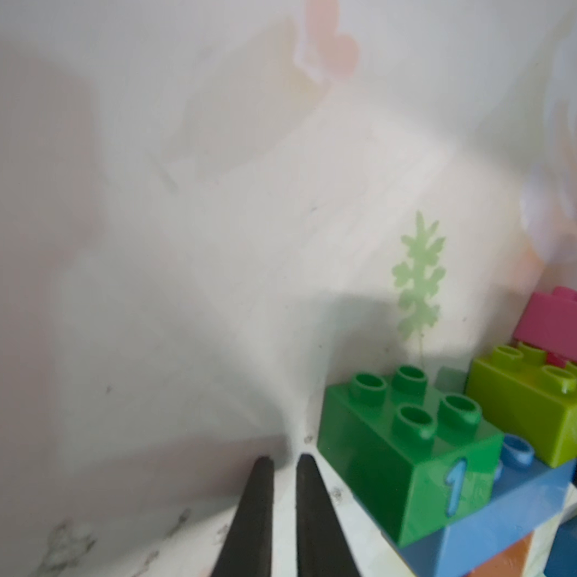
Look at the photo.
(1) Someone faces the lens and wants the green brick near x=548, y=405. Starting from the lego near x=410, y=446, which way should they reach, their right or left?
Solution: Left.
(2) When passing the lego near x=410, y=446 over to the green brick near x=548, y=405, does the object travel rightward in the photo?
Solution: Yes.
